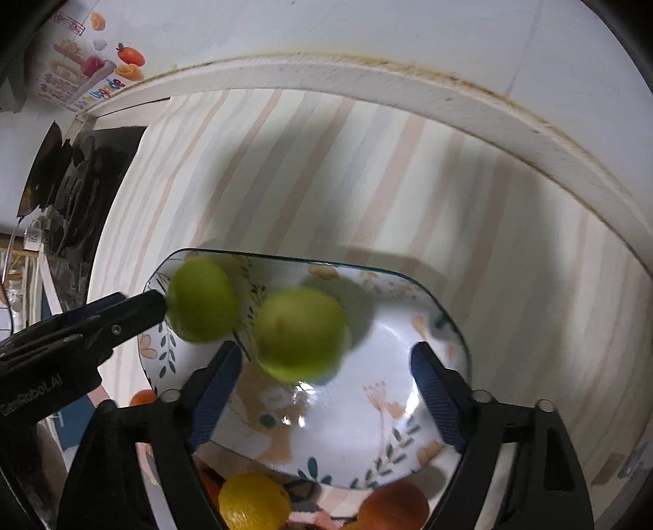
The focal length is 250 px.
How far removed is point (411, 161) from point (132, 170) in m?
0.36

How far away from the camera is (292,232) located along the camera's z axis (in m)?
0.19

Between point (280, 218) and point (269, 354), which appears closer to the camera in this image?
point (269, 354)

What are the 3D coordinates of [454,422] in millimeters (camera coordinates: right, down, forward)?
(43, 48, 66)

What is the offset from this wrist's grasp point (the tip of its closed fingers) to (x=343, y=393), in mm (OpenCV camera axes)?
(12, 43, 31)

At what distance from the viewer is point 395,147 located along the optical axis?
0.17m

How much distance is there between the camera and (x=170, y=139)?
0.793 feet

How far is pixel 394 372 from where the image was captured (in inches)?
6.02

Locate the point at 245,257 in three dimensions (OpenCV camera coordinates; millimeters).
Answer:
(-54, -14, 166)

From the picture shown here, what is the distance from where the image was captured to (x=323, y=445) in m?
0.16

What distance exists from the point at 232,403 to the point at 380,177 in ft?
0.70

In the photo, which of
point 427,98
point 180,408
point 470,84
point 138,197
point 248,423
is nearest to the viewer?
point 180,408

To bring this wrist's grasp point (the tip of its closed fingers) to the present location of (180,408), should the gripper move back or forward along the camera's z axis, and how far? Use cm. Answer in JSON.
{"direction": "back", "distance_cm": 6.6}

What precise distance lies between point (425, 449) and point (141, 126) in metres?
0.53

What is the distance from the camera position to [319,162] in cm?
18.6

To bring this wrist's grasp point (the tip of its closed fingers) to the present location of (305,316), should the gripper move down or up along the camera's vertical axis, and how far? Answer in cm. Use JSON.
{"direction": "up", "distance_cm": 1.8}

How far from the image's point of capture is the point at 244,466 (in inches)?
7.21

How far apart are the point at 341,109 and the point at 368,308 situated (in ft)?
0.55

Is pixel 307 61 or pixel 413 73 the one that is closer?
pixel 413 73

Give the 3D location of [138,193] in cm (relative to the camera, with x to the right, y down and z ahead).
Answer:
(-23.9, -11.0, 24.8)

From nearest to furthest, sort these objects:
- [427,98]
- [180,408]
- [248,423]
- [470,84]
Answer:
1. [180,408]
2. [470,84]
3. [427,98]
4. [248,423]

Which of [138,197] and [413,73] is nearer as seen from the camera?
[413,73]

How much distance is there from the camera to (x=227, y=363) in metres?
0.09

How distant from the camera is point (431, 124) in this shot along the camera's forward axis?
0.541 ft

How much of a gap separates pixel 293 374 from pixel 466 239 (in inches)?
5.52

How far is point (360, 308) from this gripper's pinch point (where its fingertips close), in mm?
39

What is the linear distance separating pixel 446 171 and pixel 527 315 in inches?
4.83
